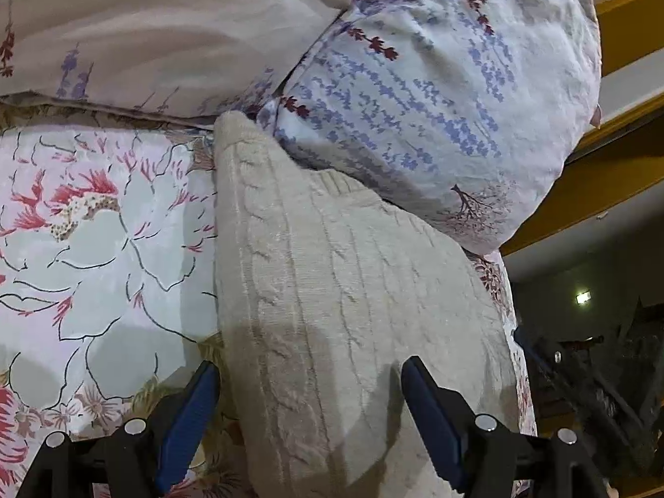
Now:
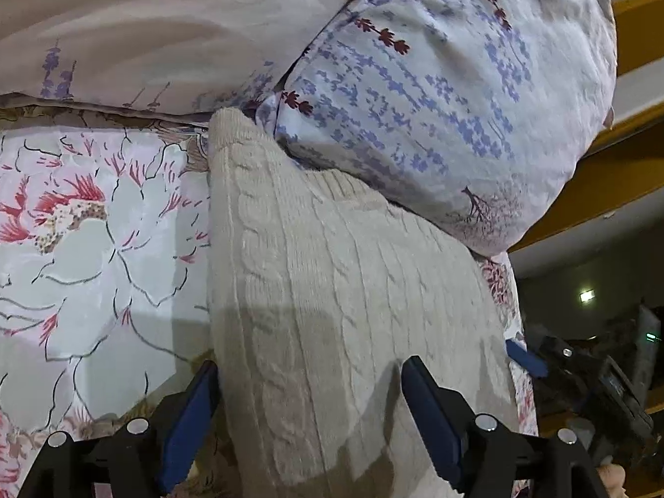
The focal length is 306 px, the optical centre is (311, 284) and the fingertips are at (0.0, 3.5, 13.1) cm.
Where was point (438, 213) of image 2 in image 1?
[429, 210]
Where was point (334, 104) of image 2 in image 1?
[329, 108]
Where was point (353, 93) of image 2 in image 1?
[347, 97]
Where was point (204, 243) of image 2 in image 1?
[211, 234]
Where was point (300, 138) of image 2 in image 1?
[298, 140]
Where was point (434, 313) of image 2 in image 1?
[432, 310]
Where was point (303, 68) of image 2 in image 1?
[300, 75]
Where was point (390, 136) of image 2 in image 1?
[382, 137]
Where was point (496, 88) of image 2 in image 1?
[480, 89]
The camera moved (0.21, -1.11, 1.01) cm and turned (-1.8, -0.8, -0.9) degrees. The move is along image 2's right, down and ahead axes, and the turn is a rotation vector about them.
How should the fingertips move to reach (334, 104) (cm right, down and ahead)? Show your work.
Same point in image 1: (329, 108)
Lens distortion: too large to triangulate
Depth by eye ~ 14.8 cm
Right of the camera ~ 1.3 cm
Down from the camera ~ -10.0 cm
From the fingertips = (right, down, depth) - fingertips = (1.3, -10.0, 14.8) - (0.0, 3.5, 13.1) = (1.3, -13.5, 1.7) cm
Between the fingers? no
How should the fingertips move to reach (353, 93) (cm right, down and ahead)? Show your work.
Same point in image 1: (347, 97)
Lens distortion: too large to triangulate
Depth by eye ~ 14.3 cm
Right of the camera ~ 2.3 cm
Down from the camera ~ -10.5 cm
From the fingertips = (right, down, depth) - fingertips = (2.3, -10.5, 14.3) - (0.0, 3.5, 13.1) = (2.3, -14.0, 1.2) cm
Between the fingers? no
